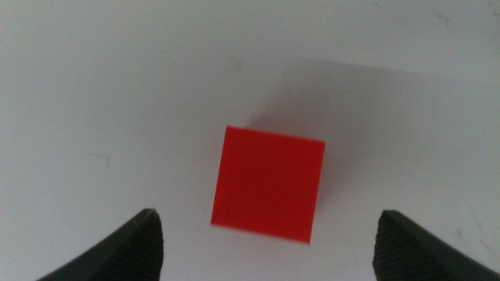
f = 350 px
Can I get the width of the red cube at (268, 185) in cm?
To grasp the red cube at (268, 185), the gripper must open about 4.8 cm.
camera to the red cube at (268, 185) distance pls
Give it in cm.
Relative to the camera, the red cube at (268, 185) sits at a depth of 16.9 cm.
